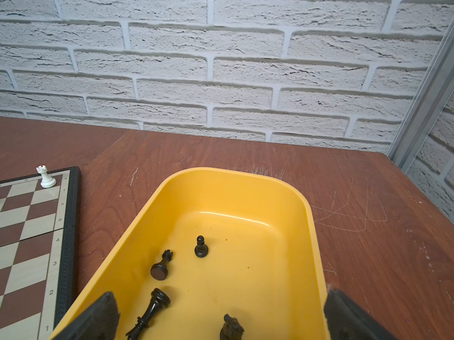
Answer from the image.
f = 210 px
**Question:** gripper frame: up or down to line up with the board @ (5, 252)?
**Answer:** Down

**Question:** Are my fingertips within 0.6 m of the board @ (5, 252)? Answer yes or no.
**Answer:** Yes

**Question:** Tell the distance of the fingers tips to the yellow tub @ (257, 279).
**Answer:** About 0.143 m

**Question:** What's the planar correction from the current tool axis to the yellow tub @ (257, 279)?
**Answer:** Right 0.041 m, down 0.100 m

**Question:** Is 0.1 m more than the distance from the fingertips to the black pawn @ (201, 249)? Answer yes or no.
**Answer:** No

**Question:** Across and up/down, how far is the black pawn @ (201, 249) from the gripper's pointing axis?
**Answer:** Left 0.021 m, down 0.088 m

